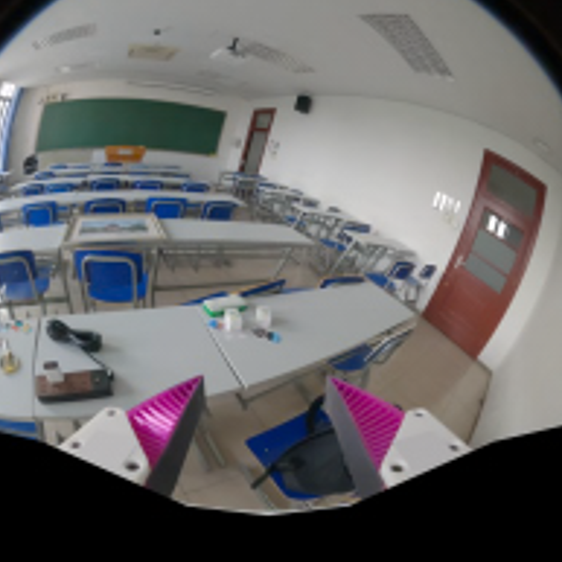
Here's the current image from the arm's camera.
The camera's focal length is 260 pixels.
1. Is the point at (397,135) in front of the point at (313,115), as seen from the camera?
yep
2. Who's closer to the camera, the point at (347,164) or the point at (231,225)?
the point at (231,225)
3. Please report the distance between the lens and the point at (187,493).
about 0.83m
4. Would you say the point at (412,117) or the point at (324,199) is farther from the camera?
the point at (324,199)
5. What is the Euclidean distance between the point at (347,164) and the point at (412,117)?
about 1.60m
